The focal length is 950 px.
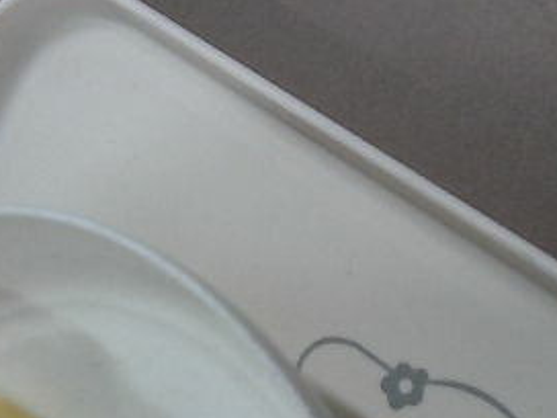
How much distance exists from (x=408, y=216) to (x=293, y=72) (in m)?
0.046

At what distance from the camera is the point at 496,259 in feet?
0.621

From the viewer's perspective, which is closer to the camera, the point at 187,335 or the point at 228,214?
the point at 187,335

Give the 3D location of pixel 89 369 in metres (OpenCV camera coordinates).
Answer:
(-0.041, 0.035, 0.209)

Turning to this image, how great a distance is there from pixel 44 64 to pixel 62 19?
0.013m

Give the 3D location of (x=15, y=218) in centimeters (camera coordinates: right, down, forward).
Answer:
(-5.5, 0.2, 20.4)

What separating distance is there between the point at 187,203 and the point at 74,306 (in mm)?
36

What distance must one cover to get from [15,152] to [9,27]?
32 mm

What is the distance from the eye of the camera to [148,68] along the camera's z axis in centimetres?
23.9

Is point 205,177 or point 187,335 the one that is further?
point 205,177

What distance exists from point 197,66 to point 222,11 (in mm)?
15

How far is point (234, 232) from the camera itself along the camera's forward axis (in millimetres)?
220

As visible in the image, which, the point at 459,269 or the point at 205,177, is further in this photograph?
the point at 205,177

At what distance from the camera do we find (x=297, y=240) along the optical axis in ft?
0.693

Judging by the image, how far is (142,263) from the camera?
0.198m

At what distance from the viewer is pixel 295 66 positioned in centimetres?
22.0

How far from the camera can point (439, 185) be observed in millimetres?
199

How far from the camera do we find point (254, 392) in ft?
0.610

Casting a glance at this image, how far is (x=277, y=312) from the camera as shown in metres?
0.211

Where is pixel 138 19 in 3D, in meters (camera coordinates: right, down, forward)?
(-0.034, -0.046, 0.239)
